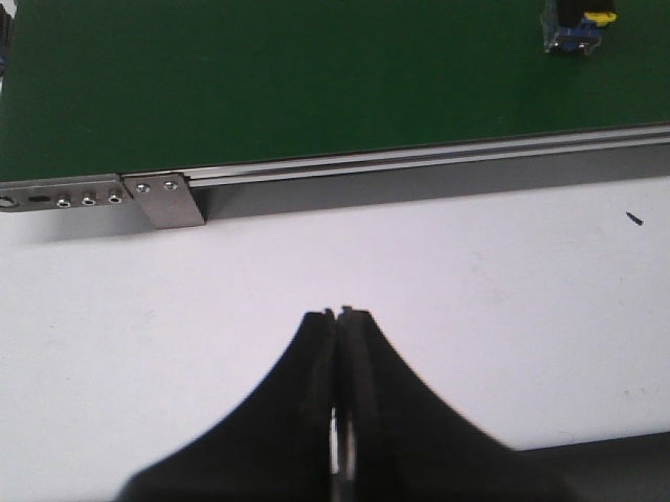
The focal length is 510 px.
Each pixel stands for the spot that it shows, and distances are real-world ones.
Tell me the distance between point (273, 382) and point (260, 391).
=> Just about 0.4 centimetres.
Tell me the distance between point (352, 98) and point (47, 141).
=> Just about 18.2 centimetres.
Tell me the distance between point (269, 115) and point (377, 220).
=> Just about 10.5 centimetres.
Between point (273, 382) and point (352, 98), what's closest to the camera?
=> Point (273, 382) is closest.
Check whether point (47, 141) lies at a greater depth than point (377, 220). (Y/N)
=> N.
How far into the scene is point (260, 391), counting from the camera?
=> Close to 8.4 centimetres.
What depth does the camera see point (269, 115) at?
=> The depth is 31.4 centimetres.
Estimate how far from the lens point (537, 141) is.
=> 31.3 centimetres.
